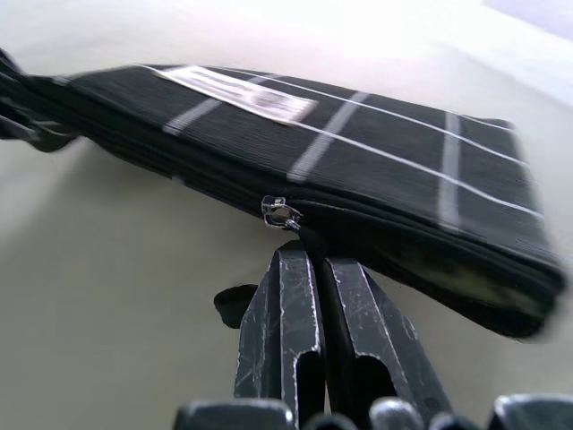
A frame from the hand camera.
I want to know how far the point at [80, 173] is from the black pull strap near [308, 242]. 13.0cm
Depth reading at the black pull strap near [308, 242]? 9.6cm
How far does the point at [504, 189] sit from the point at [406, 206]? 4.4cm
If I'm looking through this camera, how far away is the point at [504, 189]? 11.1cm
Can you tell me which is farther away, the point at [215, 163] or the point at [552, 262]? The point at [215, 163]
